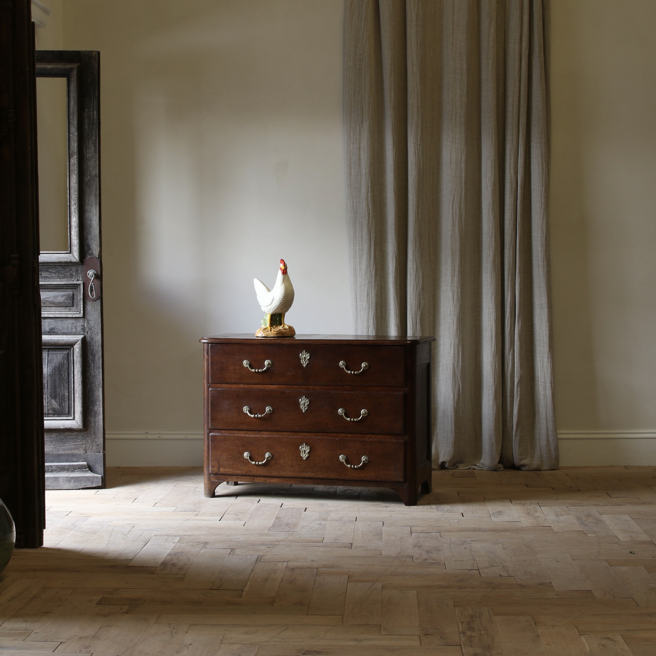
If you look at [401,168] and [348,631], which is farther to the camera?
[401,168]

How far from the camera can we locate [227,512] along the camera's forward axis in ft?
8.87

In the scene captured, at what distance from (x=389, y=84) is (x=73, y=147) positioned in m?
1.59

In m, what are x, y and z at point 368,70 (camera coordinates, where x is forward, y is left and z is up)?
(3.35, -0.21, 1.31)

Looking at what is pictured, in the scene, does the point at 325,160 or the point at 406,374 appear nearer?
the point at 406,374

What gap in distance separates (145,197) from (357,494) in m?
1.93

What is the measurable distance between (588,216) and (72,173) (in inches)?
103

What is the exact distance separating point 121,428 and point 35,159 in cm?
174

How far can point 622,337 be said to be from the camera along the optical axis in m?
3.45

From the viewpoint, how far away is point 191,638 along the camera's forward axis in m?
1.64

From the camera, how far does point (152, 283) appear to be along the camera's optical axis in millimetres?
3570

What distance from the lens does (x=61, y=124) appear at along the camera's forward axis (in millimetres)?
3168

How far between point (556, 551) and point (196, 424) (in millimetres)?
2020

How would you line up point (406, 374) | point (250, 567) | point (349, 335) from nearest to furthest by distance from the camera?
point (250, 567) < point (406, 374) < point (349, 335)

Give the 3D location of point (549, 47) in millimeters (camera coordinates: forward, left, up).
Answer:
(3340, -1126, 1429)

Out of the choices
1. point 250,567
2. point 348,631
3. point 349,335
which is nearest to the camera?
point 348,631

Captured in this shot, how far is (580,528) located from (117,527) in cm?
175

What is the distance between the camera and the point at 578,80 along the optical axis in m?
3.40

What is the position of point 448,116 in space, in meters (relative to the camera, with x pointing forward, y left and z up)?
(3.37, -0.62, 1.09)

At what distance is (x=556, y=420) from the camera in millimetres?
3398

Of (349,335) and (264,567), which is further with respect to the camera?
(349,335)

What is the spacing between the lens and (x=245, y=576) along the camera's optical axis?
2018 mm

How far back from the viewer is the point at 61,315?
10.5 feet
